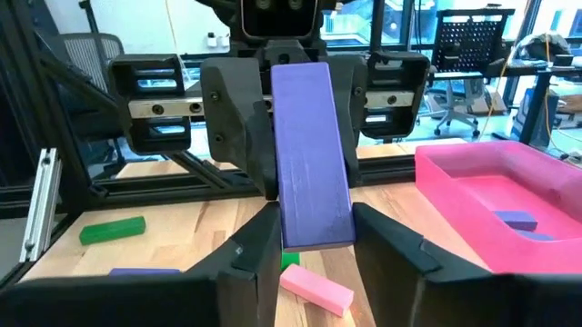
To tap the green block at 105,232 on the edge farthest from the gripper, which edge should the gripper aim for, right or left as seen by the camera?

Left

Which side of the green block at 105,232 is the blue-purple block at 314,192 on, left or right?

Right

